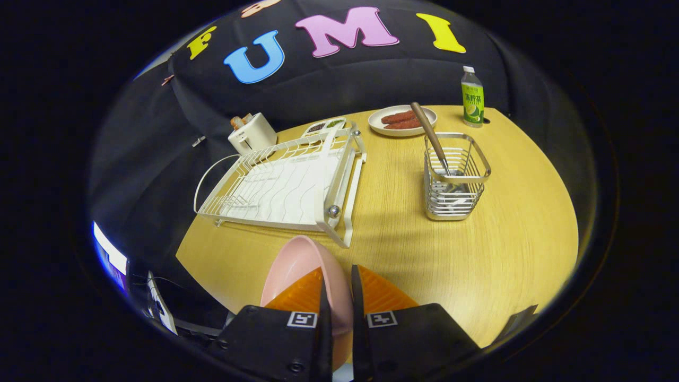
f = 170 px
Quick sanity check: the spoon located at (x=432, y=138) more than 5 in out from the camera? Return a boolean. true
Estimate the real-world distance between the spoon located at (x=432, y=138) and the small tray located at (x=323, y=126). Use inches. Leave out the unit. 16.7
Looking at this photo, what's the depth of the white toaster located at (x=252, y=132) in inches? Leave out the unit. 18.3
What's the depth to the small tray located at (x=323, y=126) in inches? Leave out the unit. 21.2
